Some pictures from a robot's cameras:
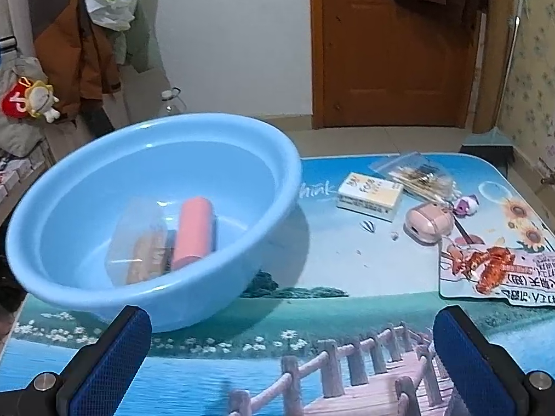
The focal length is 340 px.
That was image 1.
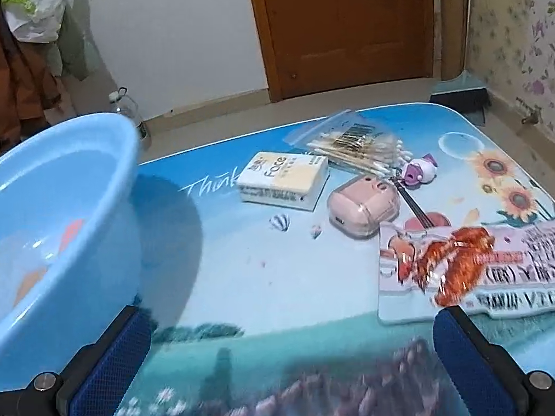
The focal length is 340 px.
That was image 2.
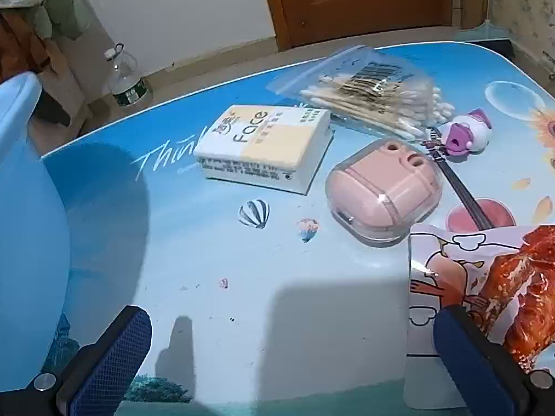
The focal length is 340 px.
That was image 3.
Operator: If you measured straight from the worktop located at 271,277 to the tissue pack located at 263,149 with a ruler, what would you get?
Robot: The Euclidean distance from the worktop located at 271,277 to the tissue pack located at 263,149 measures 6.3 centimeters.
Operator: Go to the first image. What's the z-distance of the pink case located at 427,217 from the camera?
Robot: Relative to the camera, the pink case located at 427,217 sits at a depth of 30.5 centimeters.
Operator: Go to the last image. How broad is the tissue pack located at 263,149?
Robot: In reality, the tissue pack located at 263,149 is 6.9 centimeters wide.
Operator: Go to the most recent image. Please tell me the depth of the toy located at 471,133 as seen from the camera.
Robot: Looking through the camera, the toy located at 471,133 is about 15.5 centimeters away.
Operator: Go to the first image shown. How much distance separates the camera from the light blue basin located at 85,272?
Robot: In camera coordinates, the light blue basin located at 85,272 has a depth of 28.4 centimeters.
